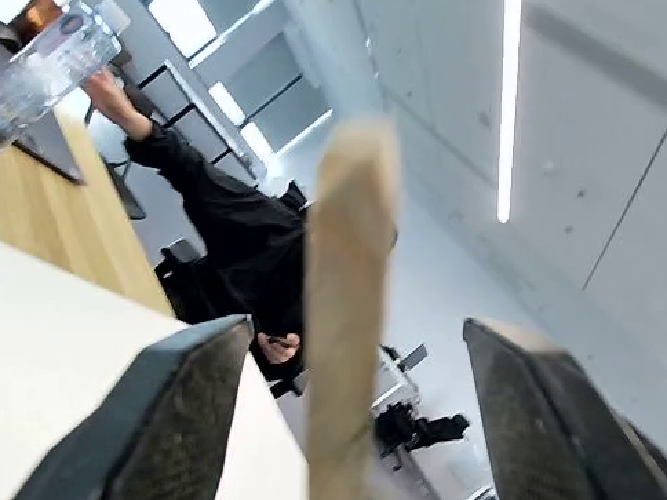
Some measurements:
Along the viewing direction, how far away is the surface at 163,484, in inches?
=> 2.4 inches.
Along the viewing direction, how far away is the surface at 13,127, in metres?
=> 0.513 metres.
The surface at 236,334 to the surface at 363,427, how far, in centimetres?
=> 3.5 centimetres.
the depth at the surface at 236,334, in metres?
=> 0.092 metres.
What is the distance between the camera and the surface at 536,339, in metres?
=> 0.074 metres.
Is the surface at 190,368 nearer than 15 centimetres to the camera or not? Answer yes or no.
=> Yes.
